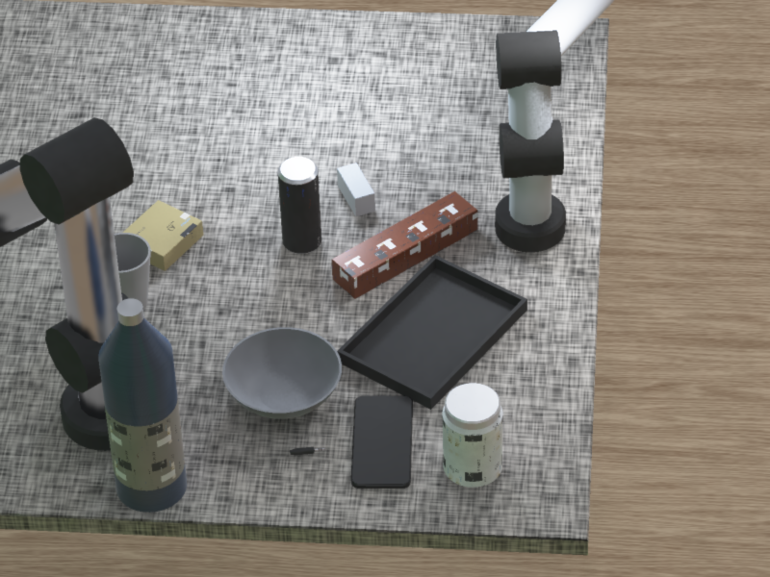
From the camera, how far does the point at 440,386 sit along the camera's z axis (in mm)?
3687

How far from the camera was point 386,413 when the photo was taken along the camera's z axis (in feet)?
12.049

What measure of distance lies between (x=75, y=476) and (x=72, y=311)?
23.0 cm

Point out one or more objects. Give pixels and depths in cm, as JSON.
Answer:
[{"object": "tray", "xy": [432, 331], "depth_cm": 378.2}, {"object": "bowl", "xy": [282, 372], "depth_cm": 373.3}]

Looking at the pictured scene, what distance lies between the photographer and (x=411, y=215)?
3.888 metres

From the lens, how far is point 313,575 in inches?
180.08

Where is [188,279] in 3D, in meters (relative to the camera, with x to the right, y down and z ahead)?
(-0.262, -0.012, 3.867)

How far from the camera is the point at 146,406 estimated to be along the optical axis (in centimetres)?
344.4

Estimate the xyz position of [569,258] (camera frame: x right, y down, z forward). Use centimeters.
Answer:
(24.6, -4.0, 387.8)

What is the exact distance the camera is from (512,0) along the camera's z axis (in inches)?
220.08

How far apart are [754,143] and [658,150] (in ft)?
0.571

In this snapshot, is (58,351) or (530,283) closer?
(58,351)

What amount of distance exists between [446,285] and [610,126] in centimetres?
154.3

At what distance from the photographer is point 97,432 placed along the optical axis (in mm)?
3626

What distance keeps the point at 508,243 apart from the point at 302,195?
28.8cm

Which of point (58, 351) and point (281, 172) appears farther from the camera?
point (281, 172)

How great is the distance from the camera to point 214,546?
462.2 centimetres

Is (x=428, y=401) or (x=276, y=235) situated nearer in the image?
(x=428, y=401)
